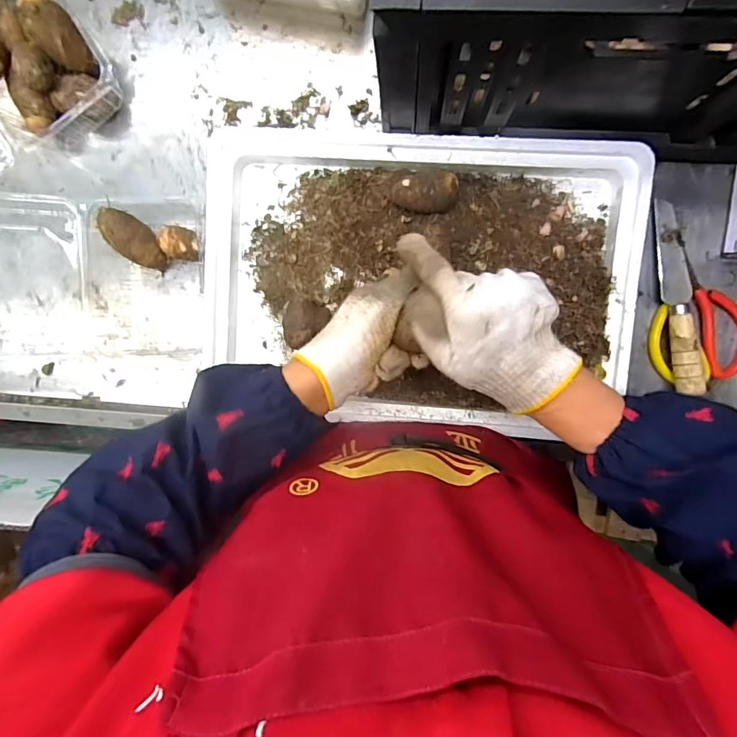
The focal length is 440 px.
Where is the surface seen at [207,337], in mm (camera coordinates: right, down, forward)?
(-170, -33, 467)

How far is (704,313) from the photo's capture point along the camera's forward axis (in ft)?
1.530

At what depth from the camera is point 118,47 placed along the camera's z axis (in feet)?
1.636

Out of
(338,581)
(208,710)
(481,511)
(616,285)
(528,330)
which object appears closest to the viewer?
(208,710)

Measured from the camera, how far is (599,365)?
1.462ft

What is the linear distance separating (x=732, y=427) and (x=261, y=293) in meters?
0.429

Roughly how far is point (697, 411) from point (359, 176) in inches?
14.56

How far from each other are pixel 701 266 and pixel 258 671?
1.807 feet

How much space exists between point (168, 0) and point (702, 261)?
650 mm

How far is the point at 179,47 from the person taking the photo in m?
0.490

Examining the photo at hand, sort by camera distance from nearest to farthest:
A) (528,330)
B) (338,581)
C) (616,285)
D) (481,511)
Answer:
(338,581)
(481,511)
(528,330)
(616,285)

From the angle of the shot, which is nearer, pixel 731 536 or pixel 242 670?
pixel 242 670

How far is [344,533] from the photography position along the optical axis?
24.7cm

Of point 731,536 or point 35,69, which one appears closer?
point 731,536

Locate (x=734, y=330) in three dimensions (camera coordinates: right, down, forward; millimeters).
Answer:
(393, -40, 474)

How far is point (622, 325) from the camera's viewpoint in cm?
43.8

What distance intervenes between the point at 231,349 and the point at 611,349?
399 millimetres

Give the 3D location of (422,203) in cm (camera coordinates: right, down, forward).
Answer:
(5.4, -16.4, 43.6)

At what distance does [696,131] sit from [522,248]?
0.183 m

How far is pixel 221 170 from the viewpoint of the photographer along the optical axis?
0.455 metres

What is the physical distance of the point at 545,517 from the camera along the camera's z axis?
0.284 meters

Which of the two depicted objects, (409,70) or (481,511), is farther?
(409,70)

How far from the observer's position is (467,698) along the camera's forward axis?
0.175m
